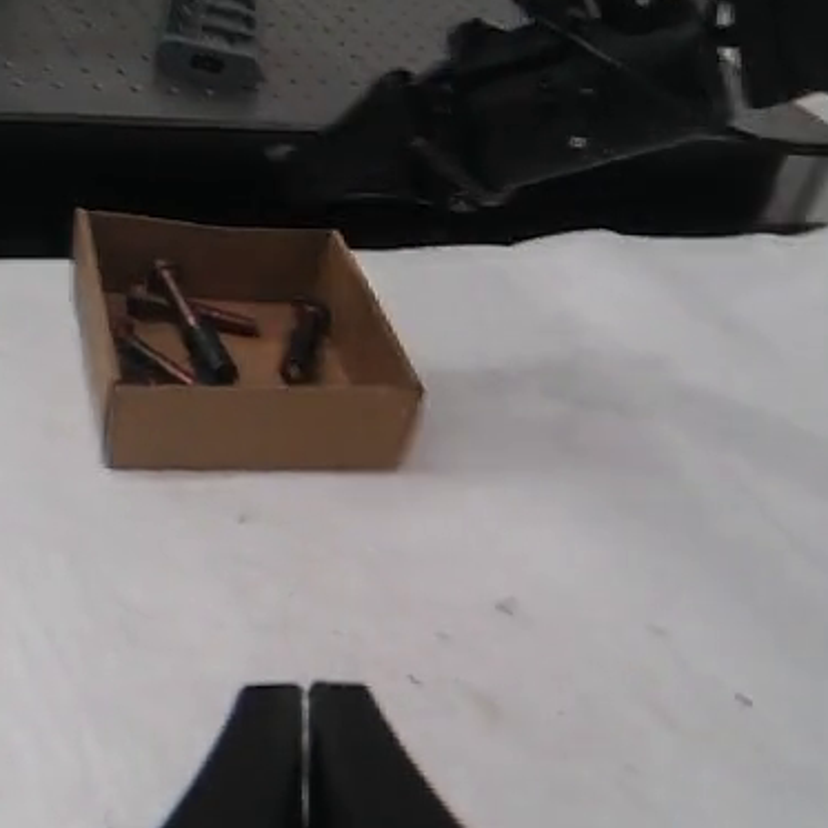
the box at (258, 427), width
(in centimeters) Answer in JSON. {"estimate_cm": 15.4}
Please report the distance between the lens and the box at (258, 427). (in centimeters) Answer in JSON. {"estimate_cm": 50.4}
